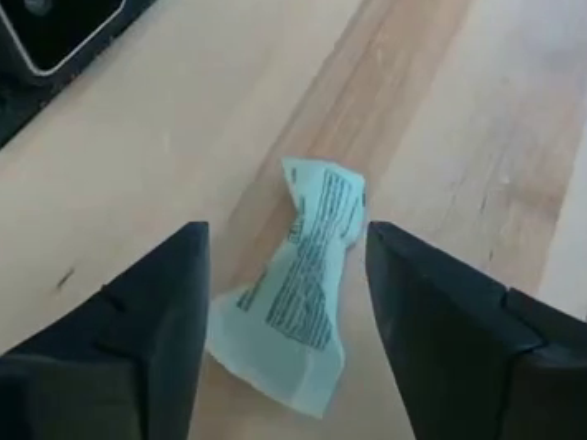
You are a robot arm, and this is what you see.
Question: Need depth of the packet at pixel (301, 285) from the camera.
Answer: 11.4 cm

